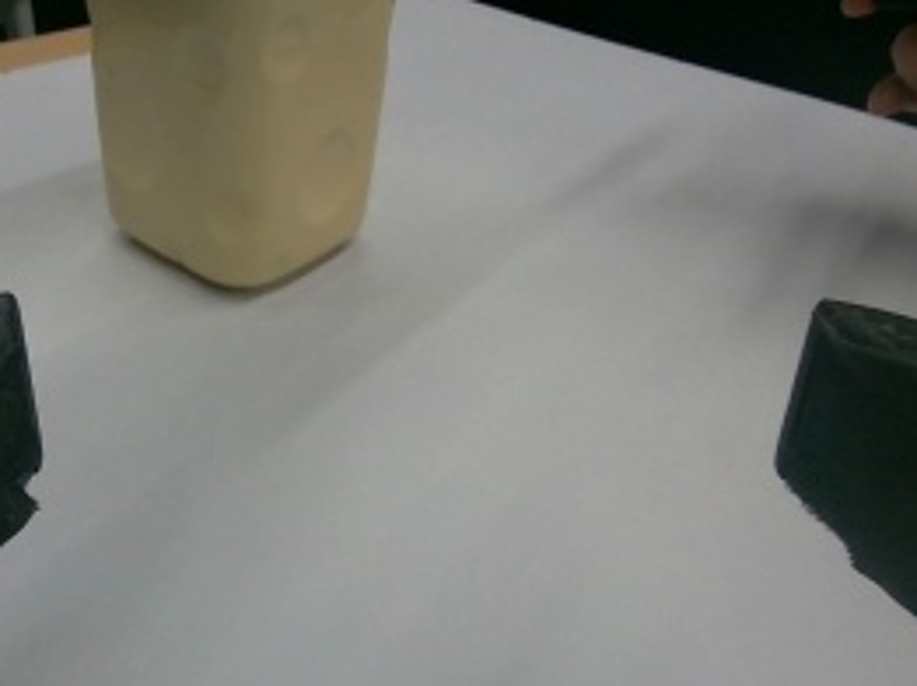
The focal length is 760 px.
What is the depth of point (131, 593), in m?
0.178
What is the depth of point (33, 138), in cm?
36.0
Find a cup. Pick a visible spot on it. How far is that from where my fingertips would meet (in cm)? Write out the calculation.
Where the fingertips would meet: pixel (421, 367), depth ≈ 11.2 cm
Cup: pixel (239, 99), depth ≈ 22.5 cm
Forward = object depth − fingertip depth = 22.5 − 11.2 = 11.3 cm
Right of the fingertips ≈ -4.4 cm
Down from the fingertips ≈ -7.8 cm
Total distance = √(forward² + right² + down²) = √(11.3² + (-4.4)² + (-7.8)²) = 14.4 cm
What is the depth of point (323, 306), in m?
0.277
